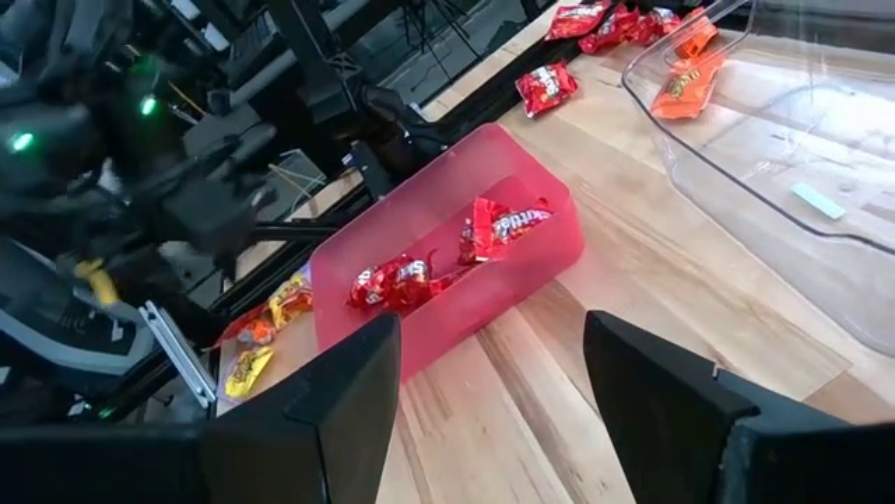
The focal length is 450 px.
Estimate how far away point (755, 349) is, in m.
0.28
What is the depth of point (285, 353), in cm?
53.8
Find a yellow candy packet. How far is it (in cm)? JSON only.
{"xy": [253, 359], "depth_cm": 54.5}
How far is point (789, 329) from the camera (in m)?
0.28
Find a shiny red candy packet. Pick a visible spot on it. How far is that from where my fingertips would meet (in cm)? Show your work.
Where the fingertips would meet: at (500, 329), depth ≈ 10.9 cm
Shiny red candy packet: at (546, 86), depth ≈ 56.7 cm
Forward = object depth - fingertip depth = 56.7 - 10.9 = 45.8 cm
Right of the fingertips ≈ 10.2 cm
Down from the fingertips ≈ -22.6 cm
Distance = sqrt(forward^2 + right^2 + down^2) = sqrt(45.8^2 + 10.2^2 + (-22.6)^2) = 52.1 cm
